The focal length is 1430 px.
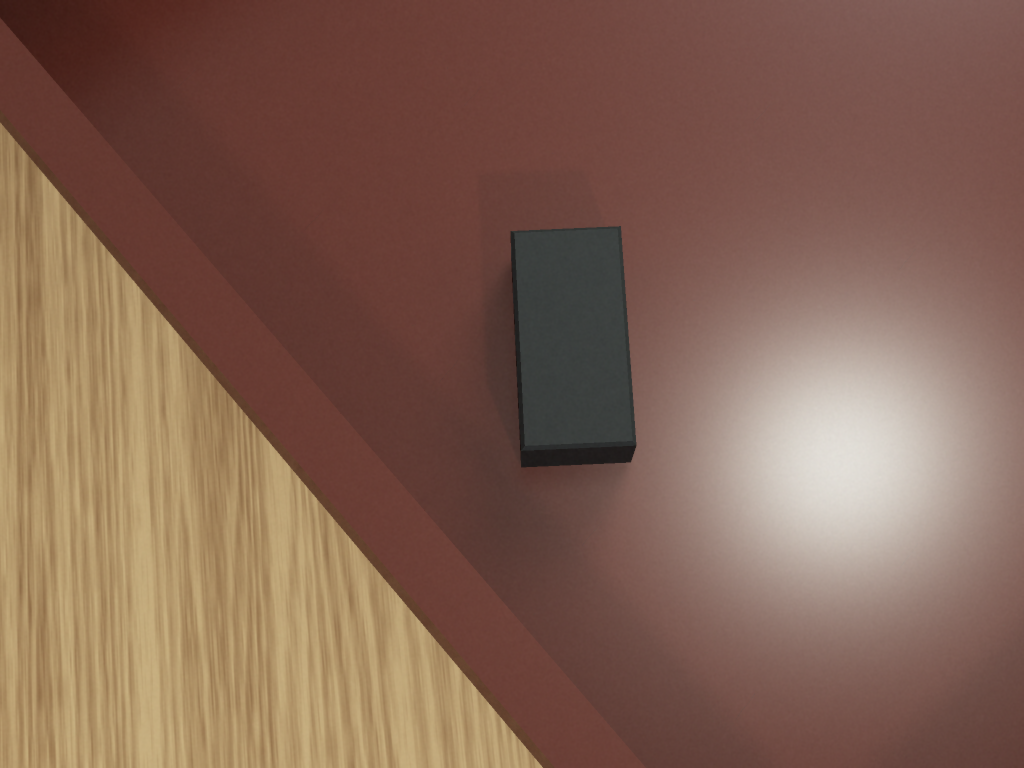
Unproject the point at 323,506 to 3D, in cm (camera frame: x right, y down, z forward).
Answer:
(-4.7, 3.1, 35.7)

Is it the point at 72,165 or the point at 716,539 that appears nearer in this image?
the point at 72,165

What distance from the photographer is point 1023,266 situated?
37.1cm

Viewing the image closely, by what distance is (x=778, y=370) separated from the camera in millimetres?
364

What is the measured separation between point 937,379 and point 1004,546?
0.147 feet

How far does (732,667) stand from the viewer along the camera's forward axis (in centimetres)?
34.3

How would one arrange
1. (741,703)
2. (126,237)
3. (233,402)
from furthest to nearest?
(233,402) → (741,703) → (126,237)

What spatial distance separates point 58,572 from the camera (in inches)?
13.93

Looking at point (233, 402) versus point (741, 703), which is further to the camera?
point (233, 402)

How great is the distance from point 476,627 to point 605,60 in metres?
0.180

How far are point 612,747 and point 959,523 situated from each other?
0.423 ft

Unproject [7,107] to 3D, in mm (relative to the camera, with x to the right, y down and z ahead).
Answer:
(-108, -59, 306)

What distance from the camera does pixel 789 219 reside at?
37.5cm

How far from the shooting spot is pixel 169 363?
0.369 m

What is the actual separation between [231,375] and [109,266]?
0.104 metres

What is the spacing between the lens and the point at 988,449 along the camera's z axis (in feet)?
1.174

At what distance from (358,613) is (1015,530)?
163 mm

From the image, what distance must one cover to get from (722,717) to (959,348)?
0.112 metres

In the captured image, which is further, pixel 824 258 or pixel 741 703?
pixel 824 258

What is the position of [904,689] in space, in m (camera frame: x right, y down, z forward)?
(0.094, 0.073, 0.342)

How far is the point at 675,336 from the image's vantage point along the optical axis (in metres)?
0.367

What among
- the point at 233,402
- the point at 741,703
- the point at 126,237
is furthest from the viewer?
the point at 233,402

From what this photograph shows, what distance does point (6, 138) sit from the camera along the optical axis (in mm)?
387
